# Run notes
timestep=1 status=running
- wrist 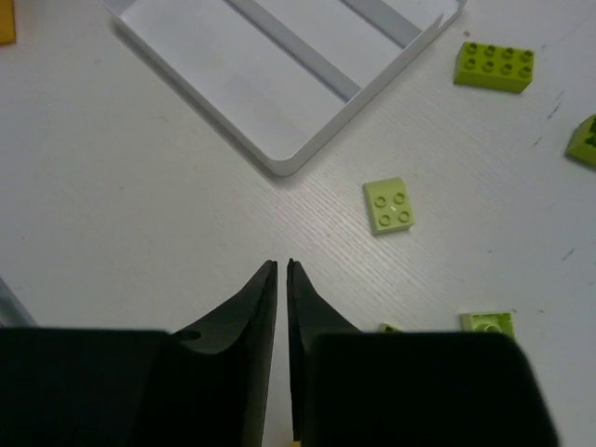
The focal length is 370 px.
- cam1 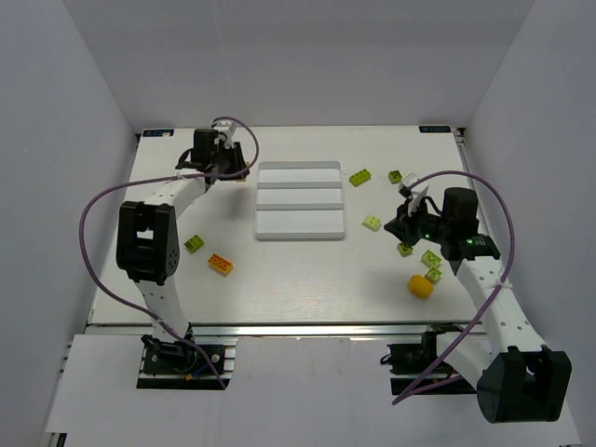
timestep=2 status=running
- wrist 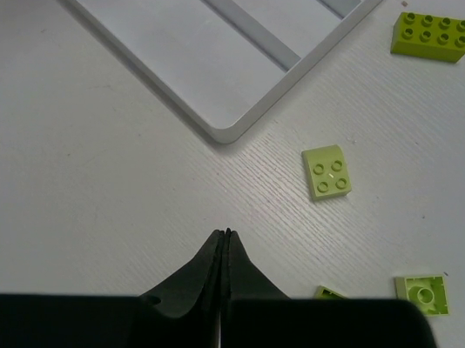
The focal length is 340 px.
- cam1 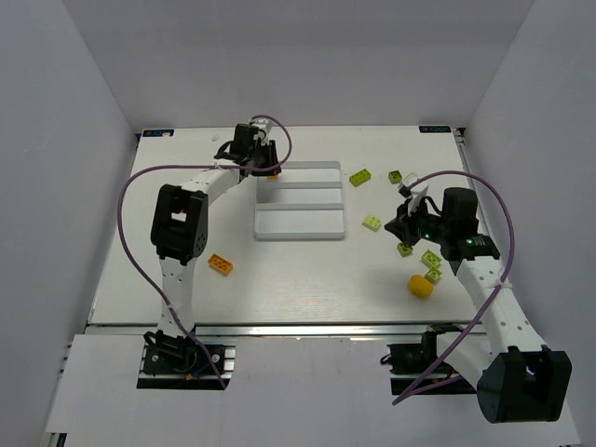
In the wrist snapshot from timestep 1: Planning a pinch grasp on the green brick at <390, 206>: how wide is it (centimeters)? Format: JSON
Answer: {"answer_cm": 3.5}
